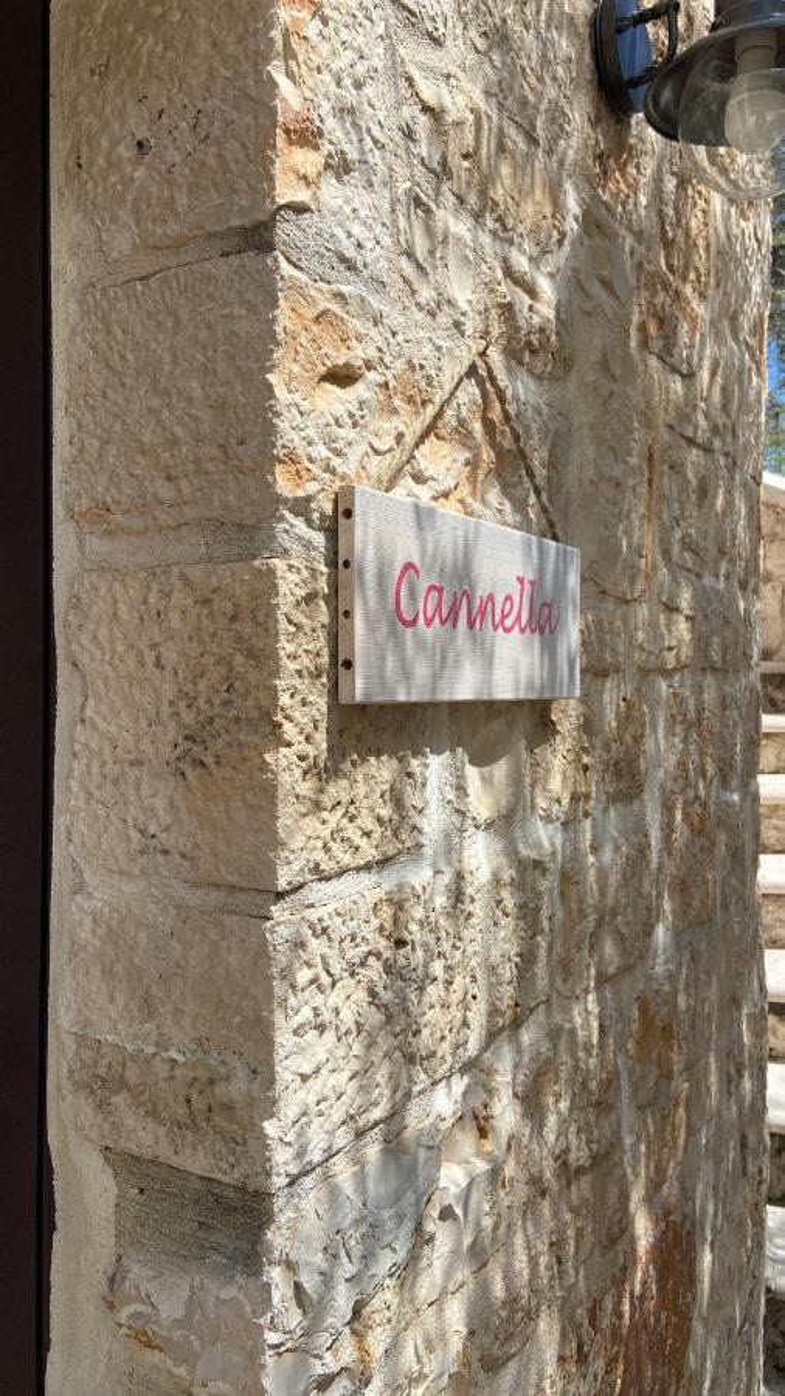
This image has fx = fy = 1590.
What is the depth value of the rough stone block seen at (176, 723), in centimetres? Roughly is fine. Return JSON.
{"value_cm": 125}
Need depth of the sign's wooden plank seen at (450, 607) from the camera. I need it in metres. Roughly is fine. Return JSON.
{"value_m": 1.39}
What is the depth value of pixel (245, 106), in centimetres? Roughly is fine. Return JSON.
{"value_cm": 120}
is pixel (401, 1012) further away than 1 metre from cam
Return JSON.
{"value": true}
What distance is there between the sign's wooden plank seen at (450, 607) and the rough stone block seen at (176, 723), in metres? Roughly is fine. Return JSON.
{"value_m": 0.28}
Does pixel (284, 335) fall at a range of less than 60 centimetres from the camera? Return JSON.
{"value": false}
